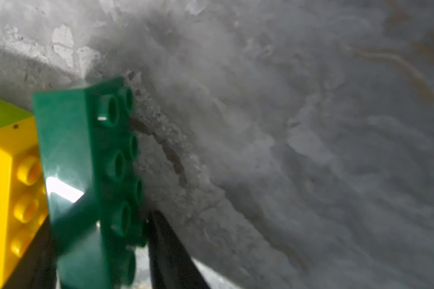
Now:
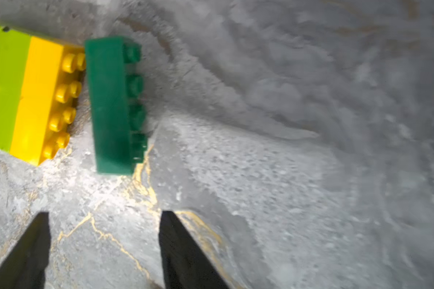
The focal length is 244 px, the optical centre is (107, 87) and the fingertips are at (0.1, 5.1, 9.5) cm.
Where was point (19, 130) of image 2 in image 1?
out of view
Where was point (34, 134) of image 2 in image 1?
out of view
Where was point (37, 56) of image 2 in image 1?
out of view
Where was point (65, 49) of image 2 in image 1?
[19, 156]
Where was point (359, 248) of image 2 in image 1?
out of view
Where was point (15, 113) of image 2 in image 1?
out of view
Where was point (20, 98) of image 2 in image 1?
out of view
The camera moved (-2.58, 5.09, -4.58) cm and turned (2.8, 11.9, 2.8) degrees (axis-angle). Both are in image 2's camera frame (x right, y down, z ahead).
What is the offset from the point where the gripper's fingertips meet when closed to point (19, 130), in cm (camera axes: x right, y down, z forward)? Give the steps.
In image 1: out of view, so can't triangulate
Depth by eye: about 13.2 cm
Right of the camera = (x - centre x) * depth / focal length = (19 - 107) * 13.2 / 244 = -4.8 cm
Down from the camera = (y - centre y) * depth / focal length = (130 - 87) * 13.2 / 244 = 2.3 cm
Offset = (right, down, depth) - fingertips = (-4.8, 2.3, 13.2) - (0.1, 5.1, 9.5) = (-4.9, -2.8, 3.7) cm
Between the fingers? no
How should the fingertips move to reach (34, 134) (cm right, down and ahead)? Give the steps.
In image 1: out of view, so can't triangulate
Depth by eye: about 13.0 cm
Right of the camera: about -3.9 cm
Down from the camera: about 2.3 cm
Offset = (right, down, depth) - fingertips = (-3.9, 2.3, 13.0) - (0.1, 5.1, 9.5) = (-4.0, -2.8, 3.5) cm
Between the fingers? no
